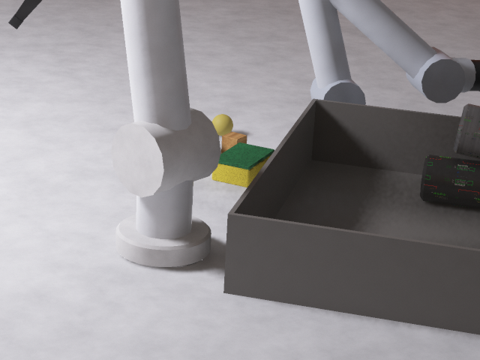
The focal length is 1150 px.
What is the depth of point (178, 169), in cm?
164.3
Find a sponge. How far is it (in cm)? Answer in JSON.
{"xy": [241, 164], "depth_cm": 200.5}
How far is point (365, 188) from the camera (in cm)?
203.0
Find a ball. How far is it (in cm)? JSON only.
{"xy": [223, 124], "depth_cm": 224.7}
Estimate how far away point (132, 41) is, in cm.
162.6
